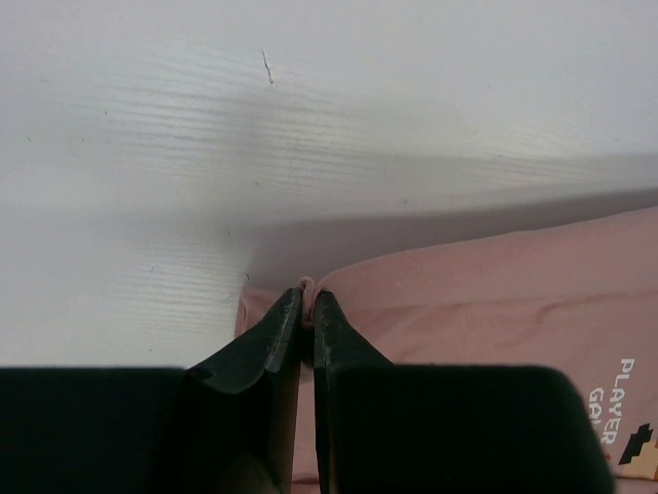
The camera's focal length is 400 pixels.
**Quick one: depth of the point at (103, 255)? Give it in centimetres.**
About 22.0 cm.

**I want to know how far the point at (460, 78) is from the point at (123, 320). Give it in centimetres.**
About 24.0 cm.

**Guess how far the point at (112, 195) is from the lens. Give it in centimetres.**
About 21.2 cm.

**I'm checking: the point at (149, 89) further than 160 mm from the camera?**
Yes.

